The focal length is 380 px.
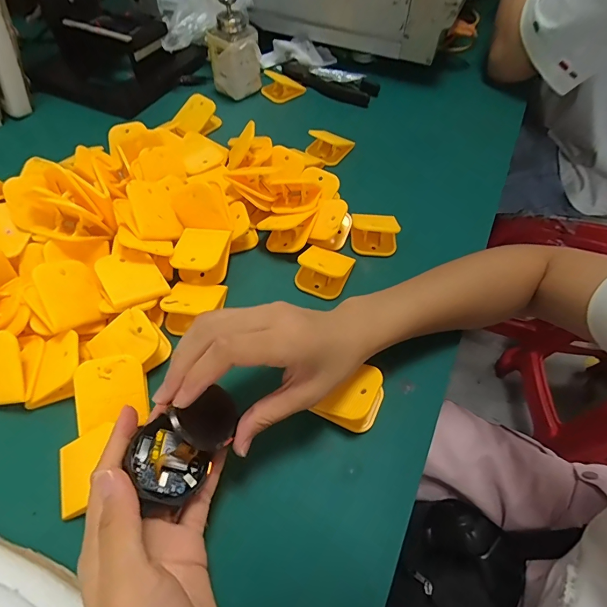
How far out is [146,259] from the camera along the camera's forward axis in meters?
0.339

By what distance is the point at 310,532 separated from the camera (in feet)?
0.861

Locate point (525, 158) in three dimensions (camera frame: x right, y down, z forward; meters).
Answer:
(0.410, -0.267, 0.695)

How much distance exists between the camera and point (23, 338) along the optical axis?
30.8cm

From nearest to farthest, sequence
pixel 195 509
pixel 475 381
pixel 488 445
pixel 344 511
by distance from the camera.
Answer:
pixel 195 509 < pixel 344 511 < pixel 488 445 < pixel 475 381

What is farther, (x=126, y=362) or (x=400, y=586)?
(x=400, y=586)

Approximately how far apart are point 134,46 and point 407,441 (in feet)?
1.895

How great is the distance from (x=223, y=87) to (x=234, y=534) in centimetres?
55.1

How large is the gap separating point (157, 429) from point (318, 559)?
0.140 m

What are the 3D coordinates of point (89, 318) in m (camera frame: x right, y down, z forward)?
(-0.180, 0.013, 0.316)

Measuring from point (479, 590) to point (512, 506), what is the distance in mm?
91

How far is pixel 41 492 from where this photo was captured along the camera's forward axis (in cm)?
26.6

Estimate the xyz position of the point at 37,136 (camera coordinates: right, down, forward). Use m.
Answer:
(-0.367, -0.230, 0.519)

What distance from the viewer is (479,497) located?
1.299 ft

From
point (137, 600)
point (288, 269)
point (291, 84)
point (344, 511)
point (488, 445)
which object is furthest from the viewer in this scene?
point (291, 84)

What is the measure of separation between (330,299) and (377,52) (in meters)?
0.441

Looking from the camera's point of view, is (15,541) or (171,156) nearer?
(15,541)

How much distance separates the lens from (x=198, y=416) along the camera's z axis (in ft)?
0.814

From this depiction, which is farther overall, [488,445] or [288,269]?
[488,445]

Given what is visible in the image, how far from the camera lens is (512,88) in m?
0.580

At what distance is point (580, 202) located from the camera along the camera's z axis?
741 mm

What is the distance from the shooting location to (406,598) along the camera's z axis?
33.7cm

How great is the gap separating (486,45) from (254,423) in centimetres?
63.0
